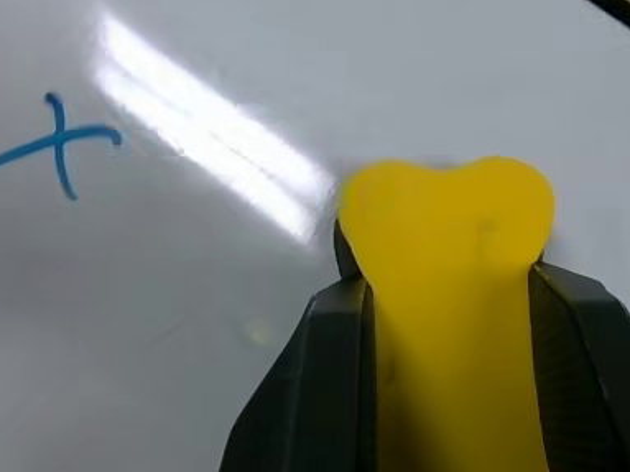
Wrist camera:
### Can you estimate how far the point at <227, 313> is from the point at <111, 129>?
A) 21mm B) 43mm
B) 43mm

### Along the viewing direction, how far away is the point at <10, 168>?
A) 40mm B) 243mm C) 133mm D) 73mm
C) 133mm

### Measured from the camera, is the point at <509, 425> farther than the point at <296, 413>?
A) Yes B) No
A) Yes

